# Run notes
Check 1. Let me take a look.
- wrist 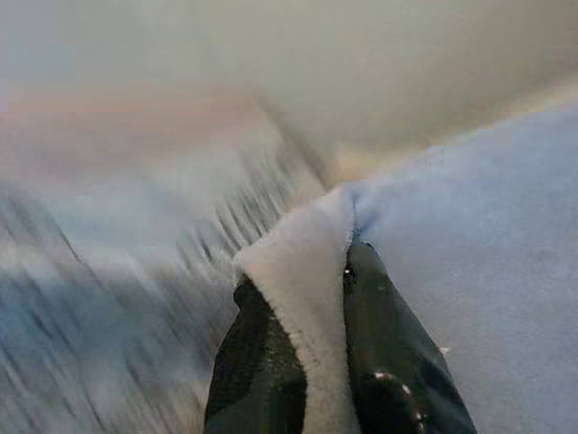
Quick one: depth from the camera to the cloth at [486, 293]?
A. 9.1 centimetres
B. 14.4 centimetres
A
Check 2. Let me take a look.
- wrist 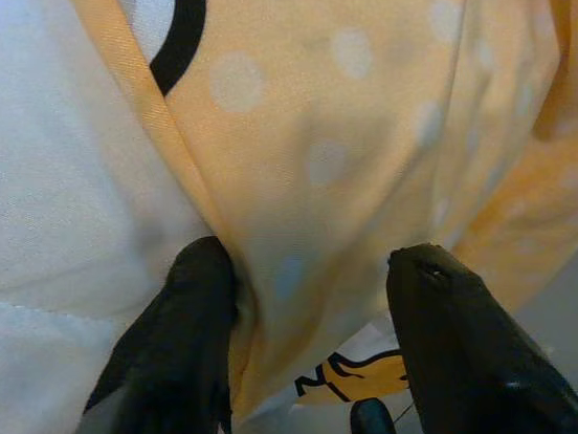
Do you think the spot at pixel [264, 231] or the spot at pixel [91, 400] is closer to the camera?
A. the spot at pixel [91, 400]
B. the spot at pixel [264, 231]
A
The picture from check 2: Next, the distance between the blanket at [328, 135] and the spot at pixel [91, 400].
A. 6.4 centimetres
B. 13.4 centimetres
A
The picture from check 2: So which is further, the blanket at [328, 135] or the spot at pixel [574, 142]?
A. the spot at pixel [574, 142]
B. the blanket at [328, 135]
A
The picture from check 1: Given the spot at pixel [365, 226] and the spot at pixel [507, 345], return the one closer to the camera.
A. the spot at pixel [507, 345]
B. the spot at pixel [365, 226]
A
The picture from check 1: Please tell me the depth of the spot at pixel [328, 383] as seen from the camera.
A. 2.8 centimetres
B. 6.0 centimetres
B
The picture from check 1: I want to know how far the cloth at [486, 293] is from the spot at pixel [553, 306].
1.2 centimetres
